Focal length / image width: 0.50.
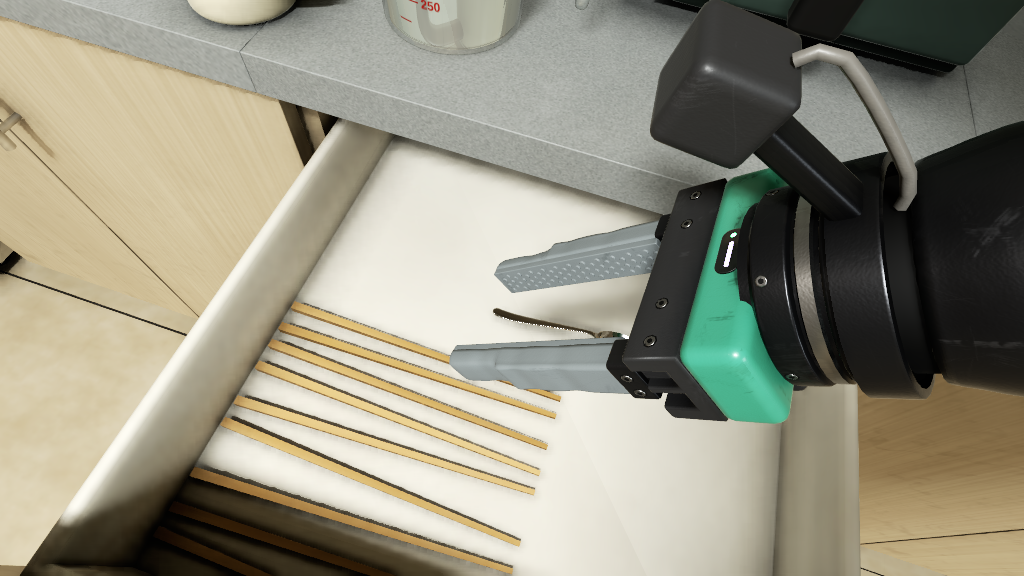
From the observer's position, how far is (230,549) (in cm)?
36.9

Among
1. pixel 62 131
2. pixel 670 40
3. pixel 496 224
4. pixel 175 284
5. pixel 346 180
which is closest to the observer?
pixel 670 40

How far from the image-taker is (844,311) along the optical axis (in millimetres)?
130

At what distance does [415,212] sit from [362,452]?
9.22 inches

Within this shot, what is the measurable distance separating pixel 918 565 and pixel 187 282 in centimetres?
135.5

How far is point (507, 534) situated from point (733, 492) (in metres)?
0.18

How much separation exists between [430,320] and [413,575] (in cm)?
19.9

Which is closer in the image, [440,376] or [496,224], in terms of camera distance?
[440,376]

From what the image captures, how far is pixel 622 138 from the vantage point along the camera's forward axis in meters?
0.34

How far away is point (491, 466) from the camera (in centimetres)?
41.0

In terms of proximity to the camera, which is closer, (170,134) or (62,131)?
(170,134)

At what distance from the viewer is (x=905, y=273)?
4.96 inches

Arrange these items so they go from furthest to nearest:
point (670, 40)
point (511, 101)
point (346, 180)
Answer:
point (346, 180)
point (670, 40)
point (511, 101)

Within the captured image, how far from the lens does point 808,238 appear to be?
5.52 inches

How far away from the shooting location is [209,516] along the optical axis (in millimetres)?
372

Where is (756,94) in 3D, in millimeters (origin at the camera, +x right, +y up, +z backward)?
(49, 39, -105)

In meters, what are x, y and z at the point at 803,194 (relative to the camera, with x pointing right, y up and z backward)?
(0.072, 0.023, -0.130)

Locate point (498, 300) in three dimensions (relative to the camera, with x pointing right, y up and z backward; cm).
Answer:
(-1.2, -1.1, -48.2)

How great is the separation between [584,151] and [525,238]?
0.627ft

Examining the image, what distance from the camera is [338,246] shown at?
49.6 cm

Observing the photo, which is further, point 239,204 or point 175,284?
point 175,284

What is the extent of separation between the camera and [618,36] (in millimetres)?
393

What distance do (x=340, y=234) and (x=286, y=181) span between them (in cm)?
7.6
